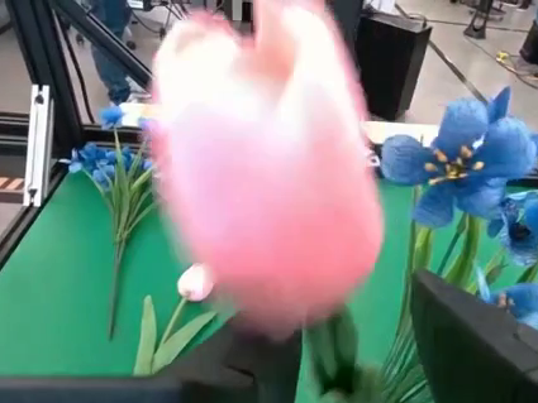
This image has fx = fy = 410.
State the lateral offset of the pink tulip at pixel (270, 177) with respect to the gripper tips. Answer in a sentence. I need to move sideways to line up with the pink tulip at pixel (270, 177), and the move is 1.8 cm to the left.
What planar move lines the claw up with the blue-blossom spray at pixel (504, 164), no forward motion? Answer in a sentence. The sideways and vertical offset from the gripper's axis to the blue-blossom spray at pixel (504, 164) is 3.6 cm to the right and 3.4 cm up.
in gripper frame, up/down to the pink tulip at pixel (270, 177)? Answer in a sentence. The vertical component of the pink tulip at pixel (270, 177)'s offset from the gripper axis, in the wrist image, is 3.9 cm up.
